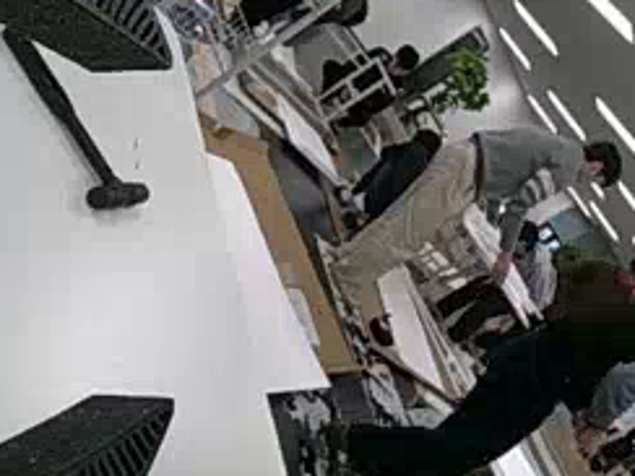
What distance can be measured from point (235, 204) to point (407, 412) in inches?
57.78

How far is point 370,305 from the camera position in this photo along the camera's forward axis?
3.391 meters

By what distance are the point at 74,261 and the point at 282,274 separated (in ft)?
6.715

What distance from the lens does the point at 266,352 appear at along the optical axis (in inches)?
81.32

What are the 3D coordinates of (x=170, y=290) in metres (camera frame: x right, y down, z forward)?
(-0.145, 0.052, 0.588)

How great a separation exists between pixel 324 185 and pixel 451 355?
5.528ft

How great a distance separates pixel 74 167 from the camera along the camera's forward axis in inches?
22.24

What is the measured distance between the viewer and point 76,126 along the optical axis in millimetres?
577

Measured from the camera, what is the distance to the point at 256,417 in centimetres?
58.4

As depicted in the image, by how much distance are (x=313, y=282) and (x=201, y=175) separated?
6.534ft

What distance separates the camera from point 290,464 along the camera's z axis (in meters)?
1.909

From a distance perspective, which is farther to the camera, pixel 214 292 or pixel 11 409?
pixel 214 292

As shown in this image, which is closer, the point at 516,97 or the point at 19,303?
the point at 19,303

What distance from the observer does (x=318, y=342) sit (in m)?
2.495

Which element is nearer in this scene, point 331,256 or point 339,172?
point 331,256

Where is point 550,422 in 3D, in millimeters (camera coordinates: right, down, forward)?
(2665, 2120, 6230)

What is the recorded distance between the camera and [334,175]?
405.1 cm

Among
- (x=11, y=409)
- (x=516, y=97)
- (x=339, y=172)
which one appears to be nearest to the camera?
(x=11, y=409)

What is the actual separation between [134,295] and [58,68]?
277 mm

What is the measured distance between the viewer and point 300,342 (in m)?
2.319

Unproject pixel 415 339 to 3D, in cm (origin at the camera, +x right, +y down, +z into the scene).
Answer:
(65.8, 67.9, 375.0)

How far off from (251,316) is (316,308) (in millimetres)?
575

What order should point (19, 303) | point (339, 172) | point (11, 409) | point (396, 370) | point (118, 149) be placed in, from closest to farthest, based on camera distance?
1. point (11, 409)
2. point (19, 303)
3. point (118, 149)
4. point (396, 370)
5. point (339, 172)
